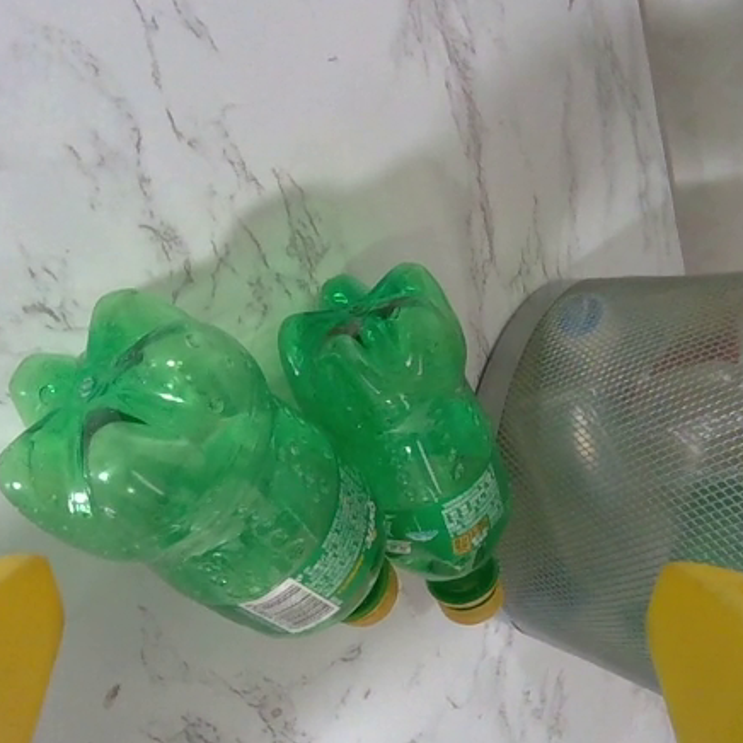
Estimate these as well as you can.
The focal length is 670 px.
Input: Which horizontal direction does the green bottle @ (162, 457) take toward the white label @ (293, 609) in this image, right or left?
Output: Right
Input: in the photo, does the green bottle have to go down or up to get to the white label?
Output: Down
